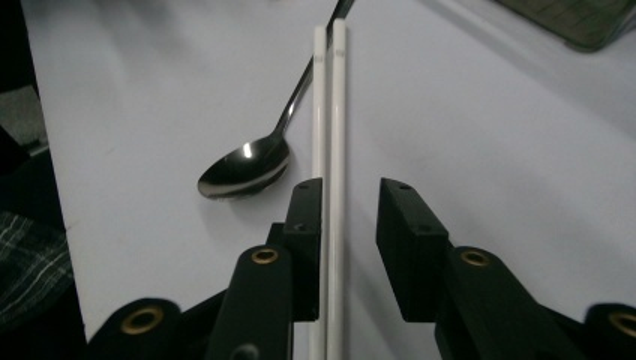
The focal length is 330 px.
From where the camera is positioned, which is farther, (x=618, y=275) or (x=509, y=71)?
(x=509, y=71)

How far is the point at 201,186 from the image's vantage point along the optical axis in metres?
0.14

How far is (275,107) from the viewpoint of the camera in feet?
0.58

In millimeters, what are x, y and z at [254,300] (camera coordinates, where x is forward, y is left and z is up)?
(57, 11, -21)

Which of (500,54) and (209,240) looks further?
(500,54)

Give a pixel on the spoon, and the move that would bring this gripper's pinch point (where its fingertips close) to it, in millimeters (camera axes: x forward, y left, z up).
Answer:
(245, 170), offset (33, 41, 11)

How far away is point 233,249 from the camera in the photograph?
0.14m

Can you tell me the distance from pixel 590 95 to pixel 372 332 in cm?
14.8

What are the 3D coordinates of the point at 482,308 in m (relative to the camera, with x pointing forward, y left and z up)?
(0.053, -0.027, -0.021)

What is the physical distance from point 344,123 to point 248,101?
58 mm

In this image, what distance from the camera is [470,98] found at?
16.1 centimetres

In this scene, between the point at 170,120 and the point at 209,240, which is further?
the point at 170,120

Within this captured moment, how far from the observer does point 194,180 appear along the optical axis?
16.2cm

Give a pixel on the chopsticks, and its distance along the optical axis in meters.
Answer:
(338, 113), 0.168 meters

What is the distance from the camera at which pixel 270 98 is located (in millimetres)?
182

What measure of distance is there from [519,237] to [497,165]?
33mm

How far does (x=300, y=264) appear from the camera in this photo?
7.5 centimetres

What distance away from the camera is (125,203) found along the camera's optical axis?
162 millimetres
